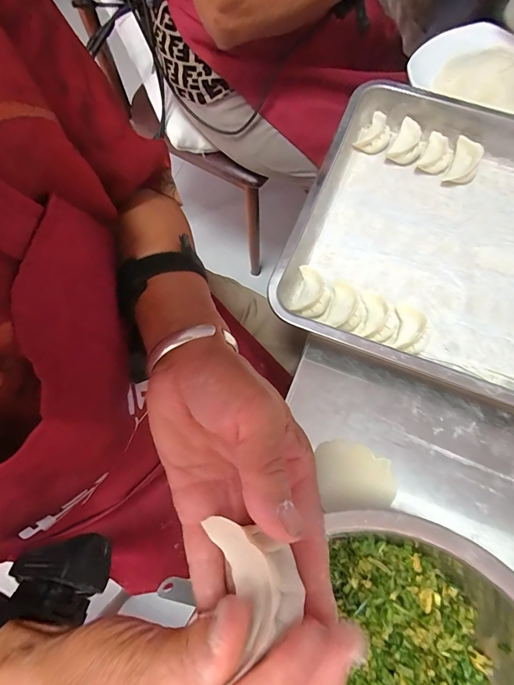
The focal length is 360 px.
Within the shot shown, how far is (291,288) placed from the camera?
38.7 centimetres

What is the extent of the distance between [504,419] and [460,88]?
0.49m

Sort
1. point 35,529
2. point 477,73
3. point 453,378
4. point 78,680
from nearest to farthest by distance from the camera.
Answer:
point 78,680, point 35,529, point 453,378, point 477,73

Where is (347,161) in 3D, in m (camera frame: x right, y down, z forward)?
(0.114, -0.230, 0.453)

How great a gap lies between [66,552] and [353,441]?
0.840 ft

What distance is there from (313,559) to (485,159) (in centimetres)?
51.5

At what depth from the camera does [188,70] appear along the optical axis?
1.783ft

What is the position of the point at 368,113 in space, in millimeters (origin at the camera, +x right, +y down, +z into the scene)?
(143, -295, 459)

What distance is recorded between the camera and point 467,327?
39.4cm

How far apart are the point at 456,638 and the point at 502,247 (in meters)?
0.40

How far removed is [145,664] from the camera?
0.454ft

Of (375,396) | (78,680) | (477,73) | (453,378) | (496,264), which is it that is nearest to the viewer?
(78,680)

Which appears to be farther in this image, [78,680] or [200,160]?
[200,160]

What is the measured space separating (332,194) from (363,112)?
0.13 m

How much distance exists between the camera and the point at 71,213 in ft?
0.66

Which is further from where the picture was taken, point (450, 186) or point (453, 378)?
point (450, 186)

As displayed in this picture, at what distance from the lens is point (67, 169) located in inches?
7.30

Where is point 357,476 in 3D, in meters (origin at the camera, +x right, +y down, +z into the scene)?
(0.098, 0.130, 0.347)

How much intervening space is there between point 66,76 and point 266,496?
24.0 cm

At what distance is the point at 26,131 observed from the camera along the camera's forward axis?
16.1 cm

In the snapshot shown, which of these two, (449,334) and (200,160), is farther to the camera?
(200,160)

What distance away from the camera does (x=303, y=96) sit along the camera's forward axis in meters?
0.57

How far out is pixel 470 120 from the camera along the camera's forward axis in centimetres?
46.9
